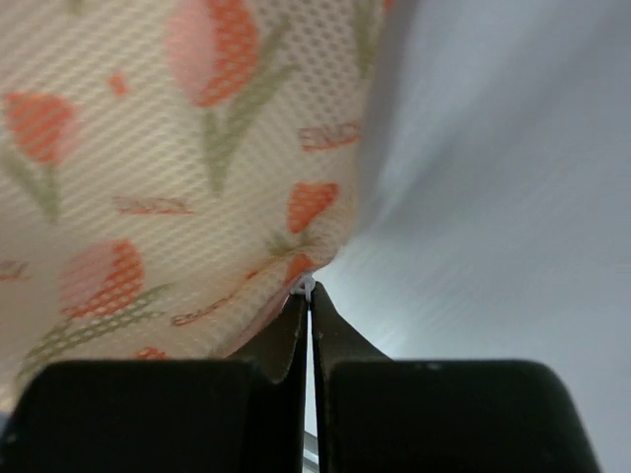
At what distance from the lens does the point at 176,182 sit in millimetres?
110

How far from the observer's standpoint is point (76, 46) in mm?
97

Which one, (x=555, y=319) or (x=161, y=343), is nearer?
(x=161, y=343)

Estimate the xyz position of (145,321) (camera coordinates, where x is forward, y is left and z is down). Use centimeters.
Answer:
(12.2, 5.3, 2.7)

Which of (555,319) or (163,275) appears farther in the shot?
(555,319)

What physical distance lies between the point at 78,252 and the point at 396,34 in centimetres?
11.7

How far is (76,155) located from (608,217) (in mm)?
173

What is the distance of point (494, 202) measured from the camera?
0.139m

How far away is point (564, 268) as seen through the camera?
5.87 inches

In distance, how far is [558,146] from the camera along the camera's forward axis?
0.123m

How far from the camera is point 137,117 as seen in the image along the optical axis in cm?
10.3

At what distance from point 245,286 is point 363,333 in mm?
87

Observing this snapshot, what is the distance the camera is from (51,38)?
3.80 inches

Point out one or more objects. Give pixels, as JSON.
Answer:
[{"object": "printed mesh", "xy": [176, 177]}]

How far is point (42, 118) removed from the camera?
102mm

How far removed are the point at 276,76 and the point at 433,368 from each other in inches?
3.58

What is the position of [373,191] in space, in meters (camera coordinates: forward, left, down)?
(0.147, -0.023, -0.017)
